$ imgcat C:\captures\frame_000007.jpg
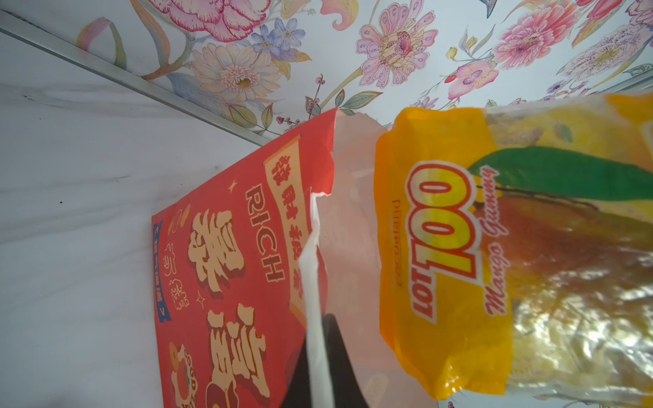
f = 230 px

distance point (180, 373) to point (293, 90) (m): 0.420
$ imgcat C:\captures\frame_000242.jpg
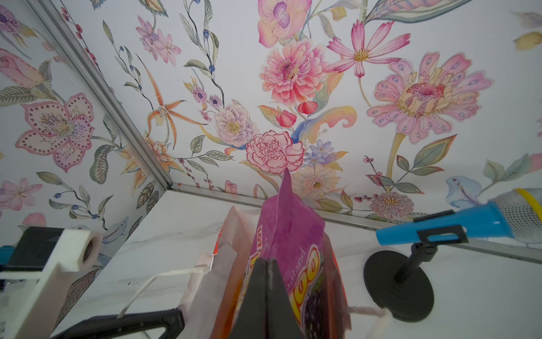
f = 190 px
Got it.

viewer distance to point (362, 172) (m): 0.436
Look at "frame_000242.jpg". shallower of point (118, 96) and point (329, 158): point (329, 158)
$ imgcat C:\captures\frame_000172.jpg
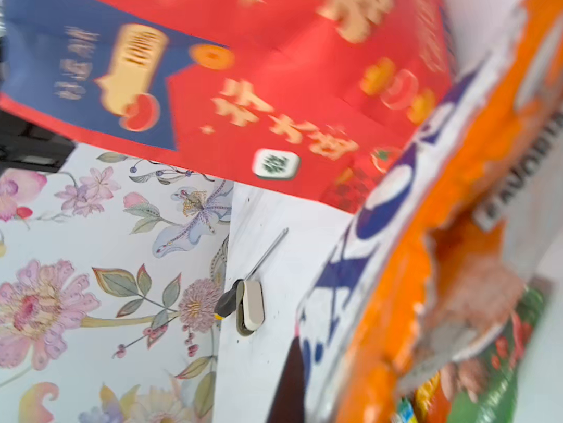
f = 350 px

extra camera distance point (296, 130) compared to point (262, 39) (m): 0.064
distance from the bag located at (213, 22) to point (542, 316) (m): 0.209
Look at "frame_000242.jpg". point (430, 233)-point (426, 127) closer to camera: point (430, 233)
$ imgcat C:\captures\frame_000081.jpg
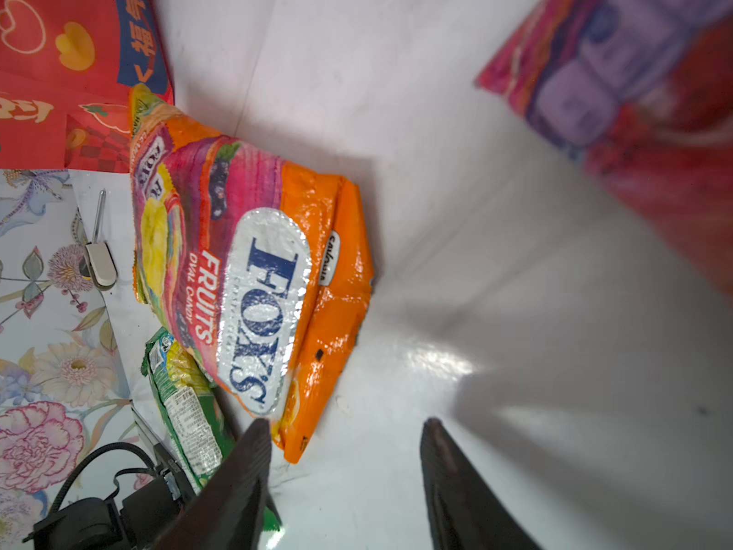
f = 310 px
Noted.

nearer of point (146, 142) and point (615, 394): point (615, 394)
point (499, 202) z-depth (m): 0.079
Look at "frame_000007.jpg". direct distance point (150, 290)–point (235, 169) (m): 0.197
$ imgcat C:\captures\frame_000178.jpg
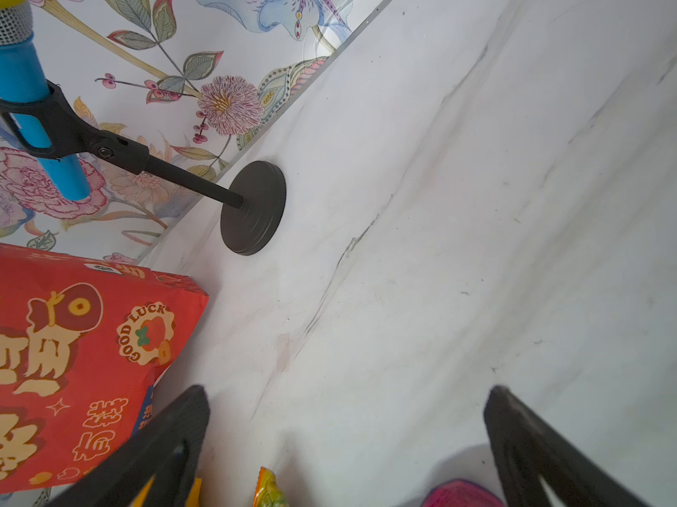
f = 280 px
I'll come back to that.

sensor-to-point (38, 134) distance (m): 0.211
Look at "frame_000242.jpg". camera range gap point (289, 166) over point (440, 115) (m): 0.177
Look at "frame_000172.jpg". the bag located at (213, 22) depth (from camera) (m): 0.154
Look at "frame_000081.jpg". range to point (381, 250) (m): 0.106
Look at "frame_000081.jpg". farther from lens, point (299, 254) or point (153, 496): point (153, 496)
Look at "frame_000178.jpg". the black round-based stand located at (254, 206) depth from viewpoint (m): 0.337
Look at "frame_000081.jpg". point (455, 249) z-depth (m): 0.089
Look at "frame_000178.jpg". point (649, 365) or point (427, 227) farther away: point (427, 227)
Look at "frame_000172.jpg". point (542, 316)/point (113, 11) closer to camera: point (113, 11)
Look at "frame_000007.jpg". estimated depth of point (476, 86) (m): 0.502
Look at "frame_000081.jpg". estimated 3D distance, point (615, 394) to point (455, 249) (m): 0.046
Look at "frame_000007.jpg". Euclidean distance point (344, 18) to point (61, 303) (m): 0.457
